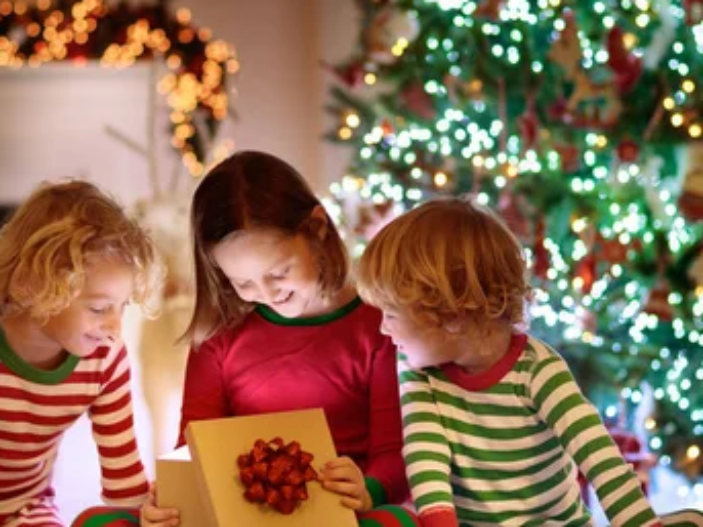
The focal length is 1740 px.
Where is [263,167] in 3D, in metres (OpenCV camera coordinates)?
(-0.13, -0.15, 2.64)

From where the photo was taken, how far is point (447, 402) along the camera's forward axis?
8.14 ft

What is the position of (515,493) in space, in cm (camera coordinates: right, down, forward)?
(23, 33, 249)

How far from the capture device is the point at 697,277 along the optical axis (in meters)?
4.16

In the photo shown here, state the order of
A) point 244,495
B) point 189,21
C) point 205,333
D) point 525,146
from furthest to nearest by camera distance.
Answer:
1. point 189,21
2. point 525,146
3. point 205,333
4. point 244,495

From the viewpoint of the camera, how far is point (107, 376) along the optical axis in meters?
2.72

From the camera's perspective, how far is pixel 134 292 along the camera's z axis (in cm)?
264

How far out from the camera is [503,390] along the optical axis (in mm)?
2480

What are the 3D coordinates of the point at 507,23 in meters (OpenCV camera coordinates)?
(0.37, -0.58, 4.18)

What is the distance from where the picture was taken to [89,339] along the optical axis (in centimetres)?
260

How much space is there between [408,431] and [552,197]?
1.75 meters

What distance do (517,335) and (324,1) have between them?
2.66m

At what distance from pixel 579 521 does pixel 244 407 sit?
1.78ft

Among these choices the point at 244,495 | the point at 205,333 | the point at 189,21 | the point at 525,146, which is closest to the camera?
the point at 244,495

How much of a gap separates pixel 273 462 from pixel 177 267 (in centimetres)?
223

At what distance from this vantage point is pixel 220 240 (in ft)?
8.54

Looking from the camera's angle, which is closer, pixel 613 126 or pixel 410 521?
pixel 410 521

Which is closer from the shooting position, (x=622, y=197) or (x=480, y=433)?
(x=480, y=433)

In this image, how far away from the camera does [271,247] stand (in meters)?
2.59

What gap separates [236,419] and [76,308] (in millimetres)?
348

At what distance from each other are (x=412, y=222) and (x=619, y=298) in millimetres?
1769

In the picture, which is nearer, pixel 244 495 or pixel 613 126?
pixel 244 495

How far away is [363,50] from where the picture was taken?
450 cm
